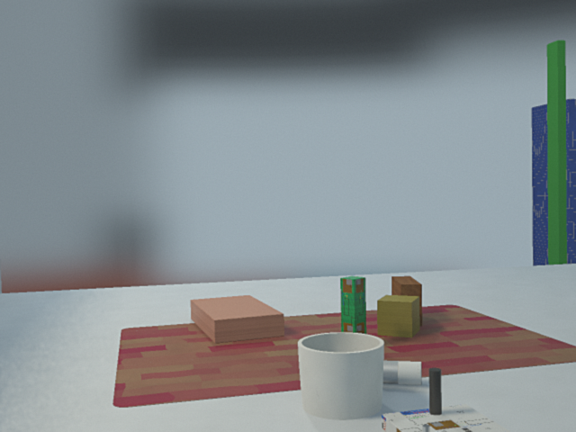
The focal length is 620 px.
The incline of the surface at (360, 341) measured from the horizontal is 88°.
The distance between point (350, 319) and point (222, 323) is 196 millimeters.
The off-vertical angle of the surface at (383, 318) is 0°.
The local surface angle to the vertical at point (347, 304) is 0°.
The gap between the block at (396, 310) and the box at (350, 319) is 67 millimeters.
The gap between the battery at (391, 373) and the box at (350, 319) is 138 millimeters.
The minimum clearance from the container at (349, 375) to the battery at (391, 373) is 34 millimeters.
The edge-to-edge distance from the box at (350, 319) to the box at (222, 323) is 112 millimeters.
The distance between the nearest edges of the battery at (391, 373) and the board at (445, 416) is 102 millimeters.
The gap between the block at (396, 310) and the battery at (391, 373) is 215 millimeters.
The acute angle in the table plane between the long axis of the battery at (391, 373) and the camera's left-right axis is 13°.
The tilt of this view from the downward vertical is 88°.
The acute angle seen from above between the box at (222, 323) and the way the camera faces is 19°.
